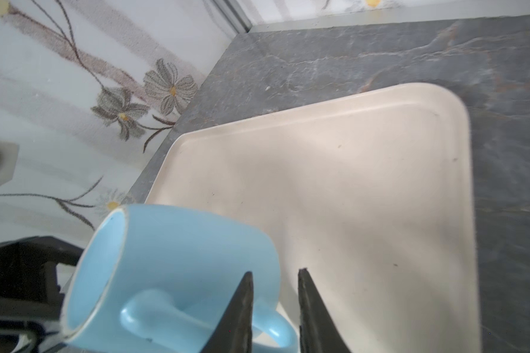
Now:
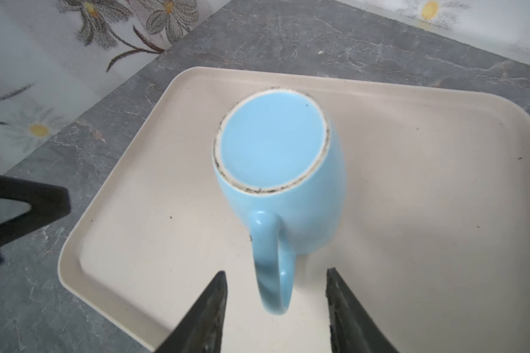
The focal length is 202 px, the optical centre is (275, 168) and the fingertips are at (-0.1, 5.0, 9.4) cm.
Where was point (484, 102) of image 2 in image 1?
[412, 94]
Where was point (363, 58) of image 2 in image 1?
[300, 81]
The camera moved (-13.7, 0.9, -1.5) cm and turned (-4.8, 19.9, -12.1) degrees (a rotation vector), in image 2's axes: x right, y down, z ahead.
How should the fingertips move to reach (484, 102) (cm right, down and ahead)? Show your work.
Same point in image 1: (412, 94)
Lens distortion: small
With the camera's turn undone = (412, 94) rotated by (4.8, -19.9, 12.1) degrees = (341, 108)
Parallax in x = 341 − 484 = -143 px
Pixels from centre = 341 − 275 = 66 px
Depth = (focal length × move right − pixels from centre × move ahead) / parallax = (202 × (-13.7) − 66 × (-1.5)) / (-143) = (-2767.4 − (-99)) / (-143) = -2668.4 / (-143) = 18.7 cm
Right of the camera ≈ 19.5 cm
Down from the camera ≈ -5.7 cm
From the fingertips = (right, down, depth) − fingertips = (19.5, -5.7, 18.7) − (-0.1, 5.0, 9.4) = (19.6, -10.7, 9.3) cm
Between the fingers? no
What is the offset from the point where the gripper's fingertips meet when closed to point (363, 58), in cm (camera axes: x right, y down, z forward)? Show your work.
Same point in image 1: (300, 81)
Lens distortion: small
With the camera's turn undone = (300, 81) rotated by (4.8, -19.9, 12.1) degrees = (250, 60)
Parallax in x = 250 − 363 = -113 px
Pixels from centre = 250 − 275 = -25 px
Depth = (focal length × move right − pixels from centre × move ahead) / parallax = (202 × (-13.7) − (-25) × (-1.5)) / (-113) = (-2767.4 − 37.5) / (-113) = -2804.9 / (-113) = 24.8 cm
Right of the camera ≈ 10.8 cm
Down from the camera ≈ -12.6 cm
From the fingertips = (right, down, depth) − fingertips = (10.8, -12.6, 24.8) − (-0.1, 5.0, 9.4) = (10.9, -17.6, 15.4) cm
Between the fingers? no
